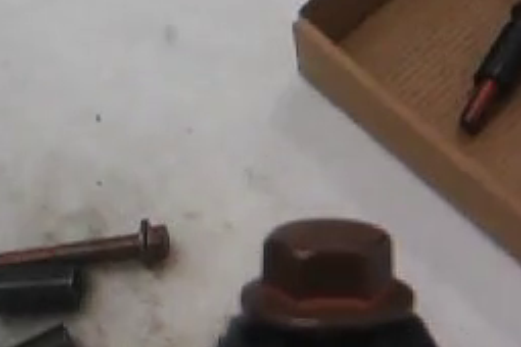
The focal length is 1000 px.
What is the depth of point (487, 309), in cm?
41.0
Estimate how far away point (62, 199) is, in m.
0.431
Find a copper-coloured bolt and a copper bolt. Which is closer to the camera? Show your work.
Copper-coloured bolt: at (327, 268), depth ≈ 11.1 cm
Copper bolt: at (150, 245), depth ≈ 40.5 cm
Depths: 11.1 < 40.5
Closer: copper-coloured bolt
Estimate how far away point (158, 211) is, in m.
0.429
